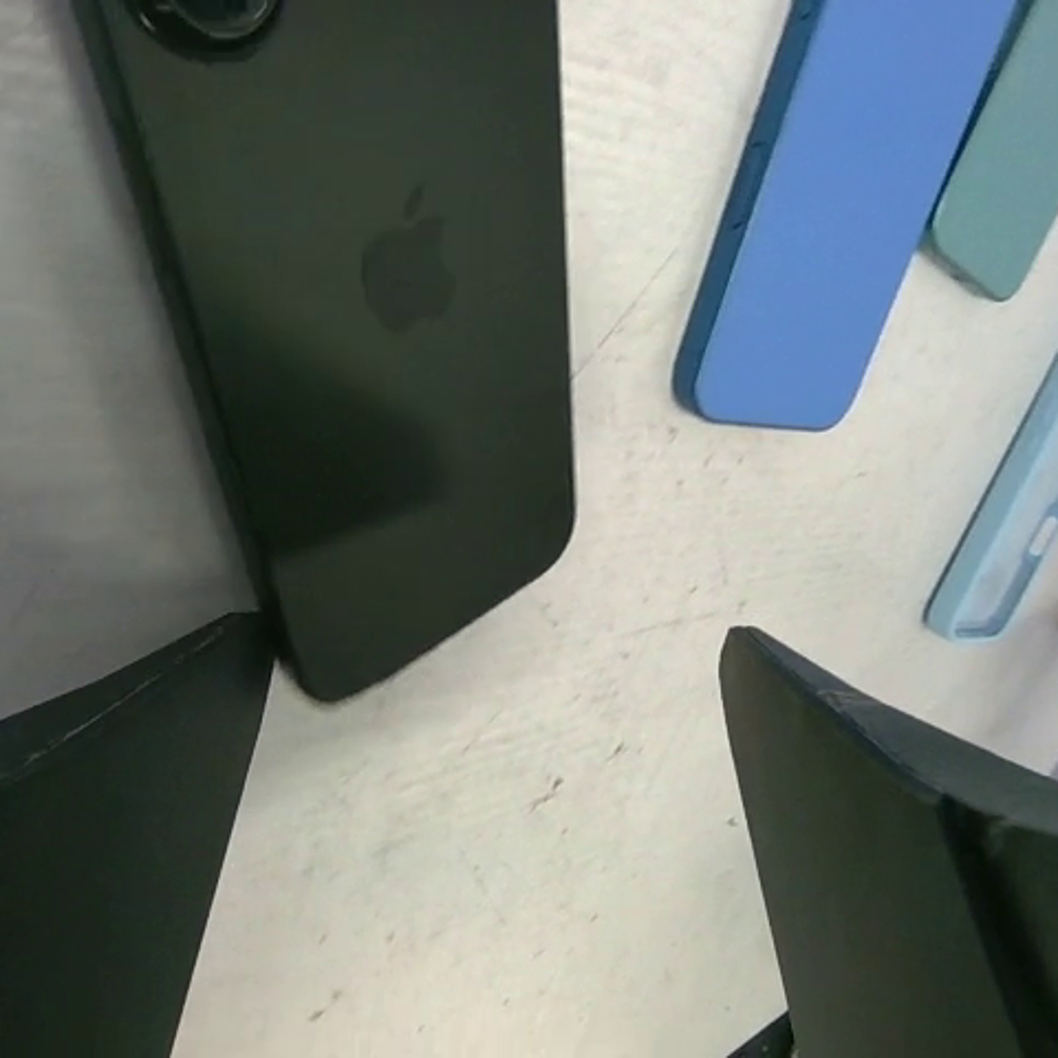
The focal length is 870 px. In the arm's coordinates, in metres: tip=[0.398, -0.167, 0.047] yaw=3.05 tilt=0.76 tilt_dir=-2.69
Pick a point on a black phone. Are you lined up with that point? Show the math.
Black phone: pixel (373, 309)
Going straight down, the gripper lands at: (420, 581)
Gap right in the image: about -0.007 m
Gap up in the image: about 0.054 m
Image right, in the arm's axes = (cos(yaw), sin(yaw)) = (cos(3.05), sin(3.05)) = (-0.996, 0.091)
Image up, in the arm's axes = (-sin(yaw), cos(yaw)) = (-0.091, -0.996)
Move = gap right * image right + gap up * image up = -0.007 * (-0.996, 0.091) + 0.054 * (-0.091, -0.996) = (0.002, -0.054) m
New position = tip + move = (0.398, -0.167) + (0.002, -0.054) = (0.400, -0.221) m
Distance to move = sqrt(0.002^2 + (-0.054)^2) = 0.054 m
Lined up (within 0.02 m)? 0.054 >= 0.02, so no
